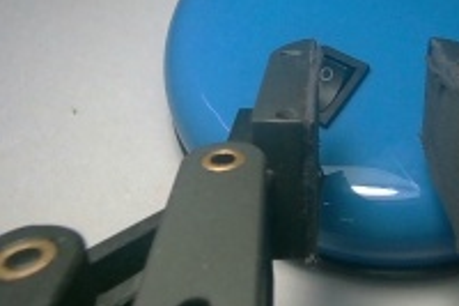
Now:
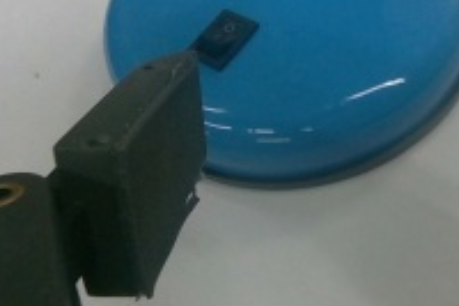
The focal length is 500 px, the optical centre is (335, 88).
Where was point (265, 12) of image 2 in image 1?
[371, 51]
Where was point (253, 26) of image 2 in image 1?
[363, 68]
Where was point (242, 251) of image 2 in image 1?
out of view
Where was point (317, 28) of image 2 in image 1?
hidden
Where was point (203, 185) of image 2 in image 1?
[290, 266]
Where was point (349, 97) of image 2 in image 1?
out of view
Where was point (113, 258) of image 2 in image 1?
on the gripper
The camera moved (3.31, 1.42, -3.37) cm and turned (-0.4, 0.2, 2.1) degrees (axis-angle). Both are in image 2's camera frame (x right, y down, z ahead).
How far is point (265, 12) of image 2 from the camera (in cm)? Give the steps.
Match in image 1: (371, 51)
Lens distortion: small
Without the rotation = (371, 51) rotated by (0.4, -0.2, -2.1) degrees = (368, 46)
Parallax in x = 368 - 265 = 103 px
Pixels from centre = 368 - 335 = 33 px
Depth = (focal length · move right - pixels from centre · move ahead) / parallax = (500 · 3.31 - 33 · (-3.37)) / 103 = (1655 - (-111.21)) / 103 = 1766.21 / 103 = 17.1 cm
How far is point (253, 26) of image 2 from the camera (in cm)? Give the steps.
Match in image 1: (363, 68)
Lens distortion: small
Without the rotation = (363, 68) rotated by (0.4, -0.2, -2.1) degrees = (360, 64)
Parallax in x = 360 - 253 = 107 px
Pixels from centre = 360 - 335 = 25 px
Depth = (focal length · move right - pixels from centre · move ahead) / parallax = (500 · 3.31 - 25 · (-3.37)) / 107 = (1655 - (-84.25)) / 107 = 1739.25 / 107 = 16.3 cm
